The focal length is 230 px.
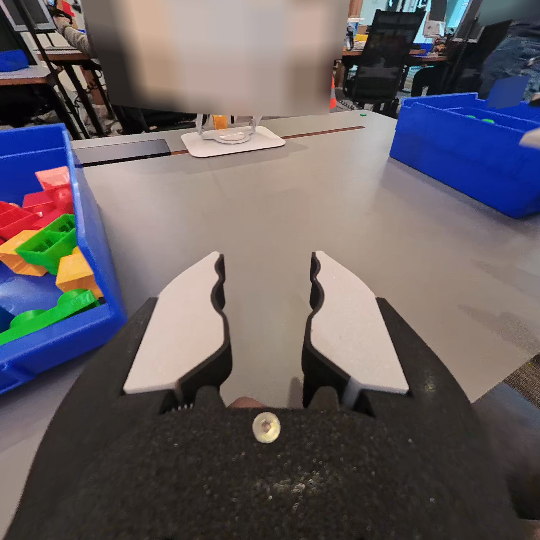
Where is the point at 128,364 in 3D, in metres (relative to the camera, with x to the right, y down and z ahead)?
(-0.041, 0.027, 0.066)

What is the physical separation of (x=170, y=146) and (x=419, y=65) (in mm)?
3558

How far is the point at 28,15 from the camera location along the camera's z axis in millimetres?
1167

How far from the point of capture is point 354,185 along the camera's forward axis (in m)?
0.406

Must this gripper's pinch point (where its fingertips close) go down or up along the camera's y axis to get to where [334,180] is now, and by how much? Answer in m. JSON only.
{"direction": "up", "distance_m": 0.155}

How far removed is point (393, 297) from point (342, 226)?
125 mm

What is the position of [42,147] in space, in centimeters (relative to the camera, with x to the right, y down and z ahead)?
(-28.9, -15.6, 28.8)

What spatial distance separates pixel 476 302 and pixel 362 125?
2.066 ft

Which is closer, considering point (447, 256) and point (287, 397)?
point (287, 397)

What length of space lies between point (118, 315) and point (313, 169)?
1.377 ft

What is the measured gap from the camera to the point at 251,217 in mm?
332

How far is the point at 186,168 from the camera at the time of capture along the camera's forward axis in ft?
1.458

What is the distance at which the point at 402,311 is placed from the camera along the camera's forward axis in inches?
8.83

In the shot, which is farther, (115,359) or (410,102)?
(410,102)

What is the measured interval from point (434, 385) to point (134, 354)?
0.086 metres

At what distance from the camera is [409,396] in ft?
0.193

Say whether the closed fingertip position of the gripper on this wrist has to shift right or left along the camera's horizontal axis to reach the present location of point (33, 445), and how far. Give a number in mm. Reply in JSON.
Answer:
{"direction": "left", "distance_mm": 153}

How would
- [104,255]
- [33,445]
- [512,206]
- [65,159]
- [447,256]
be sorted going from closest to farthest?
[33,445] → [104,255] → [447,256] → [65,159] → [512,206]

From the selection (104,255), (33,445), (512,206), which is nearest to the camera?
(33,445)

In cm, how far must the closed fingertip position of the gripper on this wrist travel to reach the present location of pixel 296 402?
11.2

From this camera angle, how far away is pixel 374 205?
0.362 m

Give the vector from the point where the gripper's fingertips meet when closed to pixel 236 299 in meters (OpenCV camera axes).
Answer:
(-0.033, 0.040, 0.088)

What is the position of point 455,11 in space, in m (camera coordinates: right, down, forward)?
(3.698, -5.156, 4.517)

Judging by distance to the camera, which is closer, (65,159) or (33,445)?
(33,445)

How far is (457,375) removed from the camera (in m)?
0.182

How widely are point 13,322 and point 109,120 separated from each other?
13.683ft

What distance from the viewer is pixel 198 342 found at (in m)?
0.072
